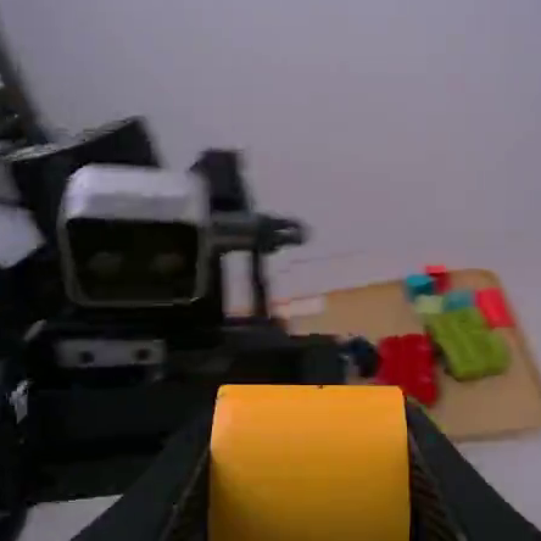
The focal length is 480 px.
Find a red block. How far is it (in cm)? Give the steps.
Position in the image: (407, 369)
Opposite edges: (378, 369), (436, 369)
Size in the image = 436 − 378 = 58 px
True size ≈ 5.8 cm
Distance from the camera = focal length × true size / size in the image = 480 × 5.8 / 58 = 48.0 cm
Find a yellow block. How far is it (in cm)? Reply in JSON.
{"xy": [310, 463], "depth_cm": 7.5}
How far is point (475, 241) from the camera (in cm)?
72.0
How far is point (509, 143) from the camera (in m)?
0.685
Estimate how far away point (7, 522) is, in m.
0.151
